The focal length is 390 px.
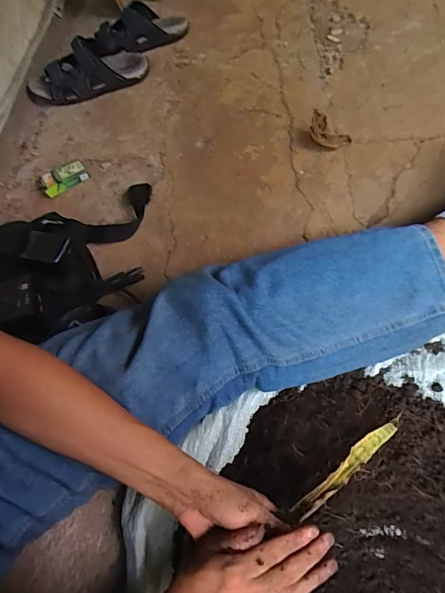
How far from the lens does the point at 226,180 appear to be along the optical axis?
727mm

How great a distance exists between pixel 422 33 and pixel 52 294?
99.9 cm

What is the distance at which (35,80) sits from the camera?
92.0 centimetres

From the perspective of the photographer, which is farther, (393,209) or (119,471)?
(393,209)

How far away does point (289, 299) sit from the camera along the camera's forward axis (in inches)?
19.59

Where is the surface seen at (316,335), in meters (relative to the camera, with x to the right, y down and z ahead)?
(0.119, 0.050, 0.496)

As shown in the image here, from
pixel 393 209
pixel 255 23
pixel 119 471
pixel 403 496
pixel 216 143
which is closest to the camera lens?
pixel 119 471

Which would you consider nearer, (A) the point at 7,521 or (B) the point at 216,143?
(A) the point at 7,521

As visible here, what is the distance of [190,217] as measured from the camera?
2.262ft

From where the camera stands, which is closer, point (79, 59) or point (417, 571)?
point (417, 571)

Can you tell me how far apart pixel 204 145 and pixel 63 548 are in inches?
27.56

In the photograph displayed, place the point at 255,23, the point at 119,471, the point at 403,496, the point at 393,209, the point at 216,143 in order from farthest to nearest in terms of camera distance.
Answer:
the point at 255,23 > the point at 216,143 > the point at 393,209 > the point at 403,496 > the point at 119,471

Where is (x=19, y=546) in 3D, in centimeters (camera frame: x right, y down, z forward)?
(-21.0, 25.8, 40.4)

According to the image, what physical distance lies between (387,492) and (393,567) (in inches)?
2.88

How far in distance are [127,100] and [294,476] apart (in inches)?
33.75

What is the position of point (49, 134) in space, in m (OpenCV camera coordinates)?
(-0.378, -0.355, 0.857)

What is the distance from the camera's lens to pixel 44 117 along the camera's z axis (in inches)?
34.89

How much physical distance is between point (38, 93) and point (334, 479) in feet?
3.239

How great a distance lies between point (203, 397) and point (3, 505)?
0.221m

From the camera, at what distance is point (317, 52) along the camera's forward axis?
94.8 cm

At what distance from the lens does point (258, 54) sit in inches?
37.16

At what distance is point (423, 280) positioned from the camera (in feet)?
1.700

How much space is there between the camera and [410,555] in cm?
41.8
